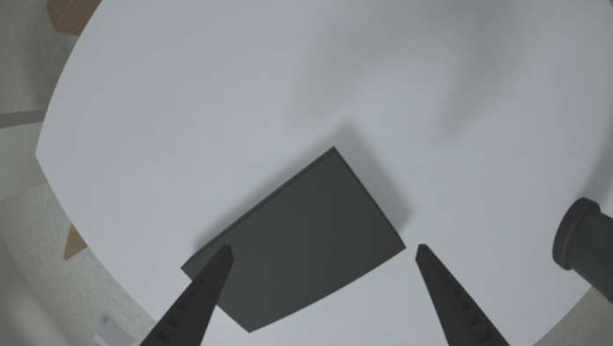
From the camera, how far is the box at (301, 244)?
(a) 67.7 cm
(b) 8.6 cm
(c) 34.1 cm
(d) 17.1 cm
(d)
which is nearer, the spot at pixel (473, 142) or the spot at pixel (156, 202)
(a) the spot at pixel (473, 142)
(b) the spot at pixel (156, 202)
(a)
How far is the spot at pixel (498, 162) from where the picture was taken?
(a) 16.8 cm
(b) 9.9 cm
(a)
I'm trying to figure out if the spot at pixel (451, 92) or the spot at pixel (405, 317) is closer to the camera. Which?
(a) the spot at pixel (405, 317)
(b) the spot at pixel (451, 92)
(b)
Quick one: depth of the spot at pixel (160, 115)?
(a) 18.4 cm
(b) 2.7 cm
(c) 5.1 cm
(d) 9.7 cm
(a)
